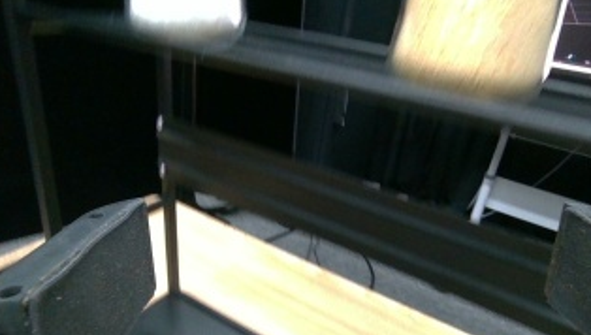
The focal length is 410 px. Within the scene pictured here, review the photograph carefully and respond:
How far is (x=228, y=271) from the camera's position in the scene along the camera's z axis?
465 mm

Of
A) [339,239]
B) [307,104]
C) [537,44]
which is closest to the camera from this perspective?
[537,44]

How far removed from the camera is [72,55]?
1.185 m

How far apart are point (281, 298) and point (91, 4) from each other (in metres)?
1.130

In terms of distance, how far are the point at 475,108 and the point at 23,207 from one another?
1.448m

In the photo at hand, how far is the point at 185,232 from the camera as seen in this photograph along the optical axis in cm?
52.5

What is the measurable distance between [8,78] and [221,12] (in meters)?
1.159

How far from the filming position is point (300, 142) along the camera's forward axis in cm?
187.3

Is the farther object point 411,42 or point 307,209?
point 307,209

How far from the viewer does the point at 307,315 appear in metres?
0.406

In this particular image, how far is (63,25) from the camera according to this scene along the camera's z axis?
24.9 cm

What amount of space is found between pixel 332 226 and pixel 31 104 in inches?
9.10

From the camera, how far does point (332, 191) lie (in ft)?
0.997

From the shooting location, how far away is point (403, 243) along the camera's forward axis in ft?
0.935

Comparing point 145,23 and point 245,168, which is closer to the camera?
point 145,23

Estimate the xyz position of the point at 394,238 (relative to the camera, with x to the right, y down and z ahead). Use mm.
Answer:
(71, 51, 288)

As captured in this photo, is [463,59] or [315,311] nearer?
[463,59]

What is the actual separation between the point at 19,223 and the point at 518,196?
5.372 feet

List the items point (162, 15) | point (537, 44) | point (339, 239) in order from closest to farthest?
point (537, 44) → point (162, 15) → point (339, 239)

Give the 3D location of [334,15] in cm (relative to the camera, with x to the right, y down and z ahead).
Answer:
(15.8, -61.1, 167.1)

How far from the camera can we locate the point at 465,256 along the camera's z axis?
265 millimetres

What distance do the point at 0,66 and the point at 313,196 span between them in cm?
113.4

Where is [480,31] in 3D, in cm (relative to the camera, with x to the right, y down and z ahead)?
(6.6, -4.8, 14.3)
